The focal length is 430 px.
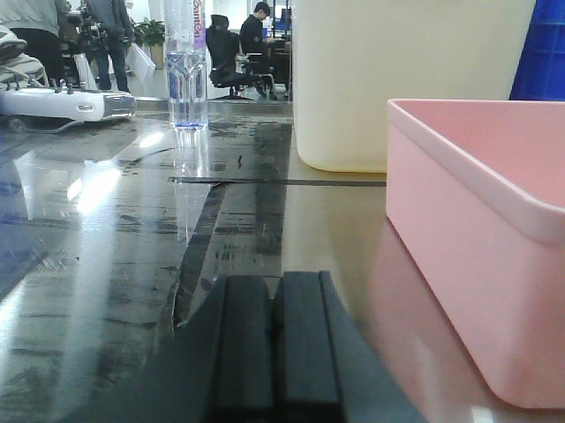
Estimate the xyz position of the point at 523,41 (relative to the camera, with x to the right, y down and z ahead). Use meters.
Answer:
(0.245, -0.148, 0.435)

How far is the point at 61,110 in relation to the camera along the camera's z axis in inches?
25.74

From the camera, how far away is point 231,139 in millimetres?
635

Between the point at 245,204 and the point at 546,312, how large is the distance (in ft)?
0.895

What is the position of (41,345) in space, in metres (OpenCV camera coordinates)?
(-0.117, 0.077, 0.220)

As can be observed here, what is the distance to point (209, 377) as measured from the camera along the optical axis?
0.072m

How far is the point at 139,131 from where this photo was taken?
0.665 m

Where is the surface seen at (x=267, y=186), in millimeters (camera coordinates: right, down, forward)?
(-7, -5, 453)

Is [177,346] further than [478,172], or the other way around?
[478,172]

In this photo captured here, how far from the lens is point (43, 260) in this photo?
0.980 feet

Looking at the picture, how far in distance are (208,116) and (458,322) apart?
2.057 ft

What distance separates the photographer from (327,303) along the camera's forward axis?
9.4 centimetres

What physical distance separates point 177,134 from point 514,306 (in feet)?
1.808

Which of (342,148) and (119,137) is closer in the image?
(342,148)

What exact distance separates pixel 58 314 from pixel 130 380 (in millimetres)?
202

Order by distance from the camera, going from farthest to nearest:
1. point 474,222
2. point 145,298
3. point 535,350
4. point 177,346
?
point 145,298, point 474,222, point 535,350, point 177,346

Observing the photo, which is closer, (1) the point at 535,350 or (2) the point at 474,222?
(1) the point at 535,350

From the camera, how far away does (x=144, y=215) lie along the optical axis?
0.377m

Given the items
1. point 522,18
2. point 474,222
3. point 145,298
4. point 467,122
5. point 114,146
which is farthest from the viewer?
point 114,146

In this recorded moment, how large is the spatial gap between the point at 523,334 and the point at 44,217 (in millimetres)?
349

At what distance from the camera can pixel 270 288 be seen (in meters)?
0.281

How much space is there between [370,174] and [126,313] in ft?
1.094

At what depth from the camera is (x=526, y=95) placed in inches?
19.79
